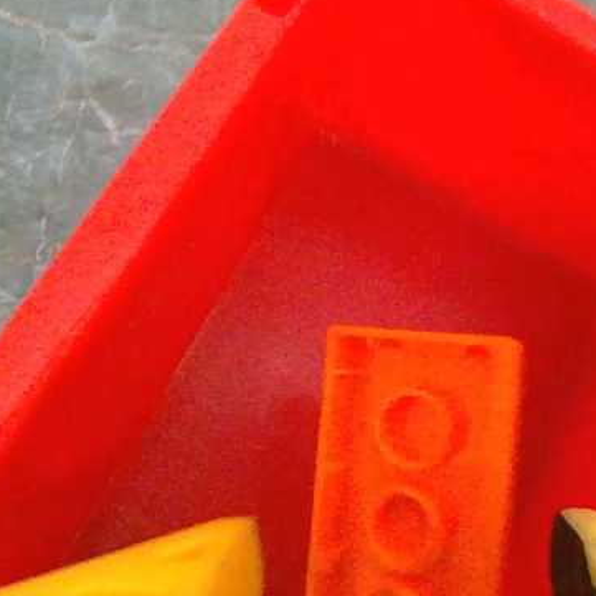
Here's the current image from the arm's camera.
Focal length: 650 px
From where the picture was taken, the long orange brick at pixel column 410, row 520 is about 4 in away.
